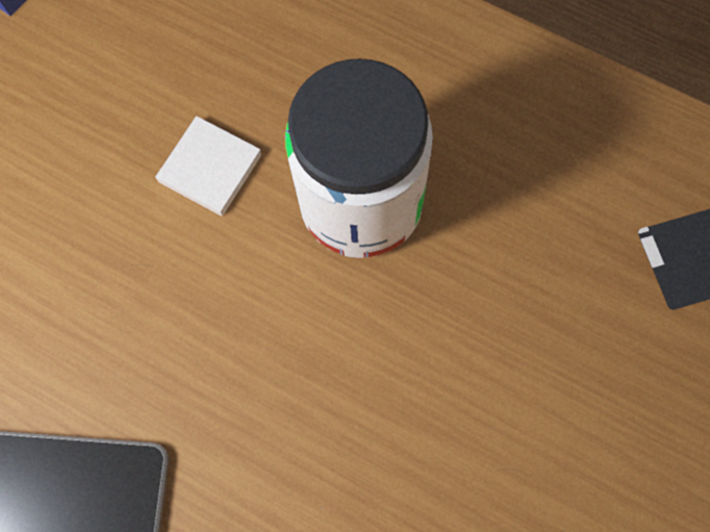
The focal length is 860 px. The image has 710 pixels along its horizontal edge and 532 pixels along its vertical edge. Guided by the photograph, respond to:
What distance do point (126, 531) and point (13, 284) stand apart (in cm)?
17.0

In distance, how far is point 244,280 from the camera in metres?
0.531

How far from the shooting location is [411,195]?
1.508ft

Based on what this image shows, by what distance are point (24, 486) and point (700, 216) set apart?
0.436 m

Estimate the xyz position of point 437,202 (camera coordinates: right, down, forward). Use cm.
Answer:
(5.2, -4.0, 54.3)

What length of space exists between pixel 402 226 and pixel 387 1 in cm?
18.0

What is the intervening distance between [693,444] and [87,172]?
407 mm

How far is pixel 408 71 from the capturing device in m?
0.570

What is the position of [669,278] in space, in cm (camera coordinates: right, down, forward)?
(19.2, 0.8, 52.5)

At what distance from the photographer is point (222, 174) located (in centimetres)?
54.3

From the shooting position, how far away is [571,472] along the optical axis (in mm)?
494

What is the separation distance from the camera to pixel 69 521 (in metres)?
0.485

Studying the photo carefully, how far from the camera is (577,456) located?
49.7 centimetres

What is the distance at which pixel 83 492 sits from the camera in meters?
0.489

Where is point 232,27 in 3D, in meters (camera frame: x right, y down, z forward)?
(-0.083, -0.162, 0.583)

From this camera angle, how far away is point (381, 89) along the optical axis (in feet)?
1.433
